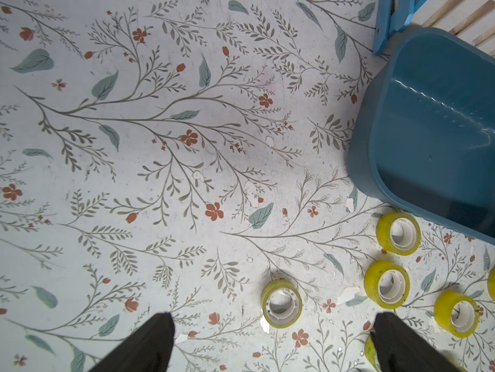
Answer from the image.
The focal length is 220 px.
- How much approach distance remains between the fingertips and the roll at (x=280, y=300)?
- Along where the gripper points, the separation between its tips and the roll at (x=280, y=300) is 11.1 centimetres.
